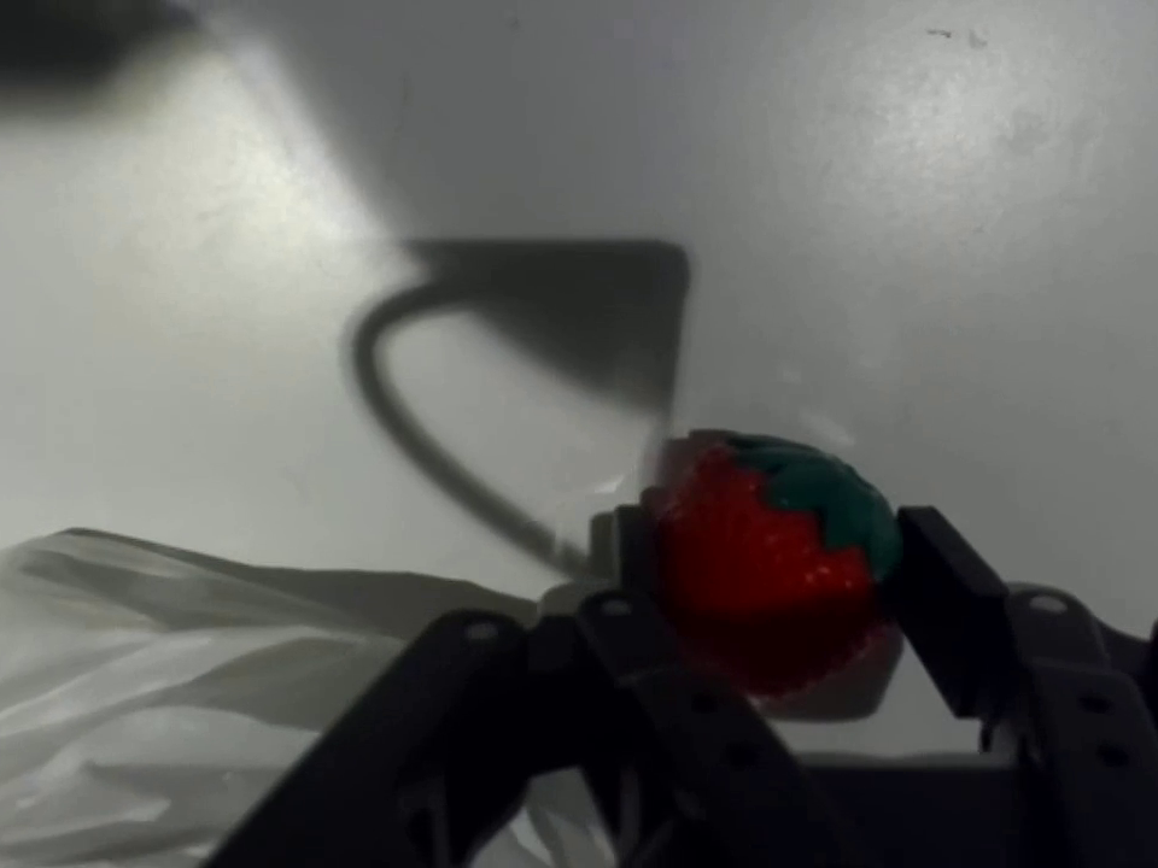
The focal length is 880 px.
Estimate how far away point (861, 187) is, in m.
0.168
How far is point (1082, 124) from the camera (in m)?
0.167
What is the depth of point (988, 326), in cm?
17.6
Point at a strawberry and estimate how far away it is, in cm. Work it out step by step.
Pixel: (759, 547)
Opposite edges: (679, 476), (864, 641)
Span in pixels = sqrt((864 - 679)^2 + (641 - 476)^2) = 248 px
Physical span ≈ 4.2 cm
Distance = focal length * physical span / span in pixels = 880 * 4.2 / 248 = 14.9 cm
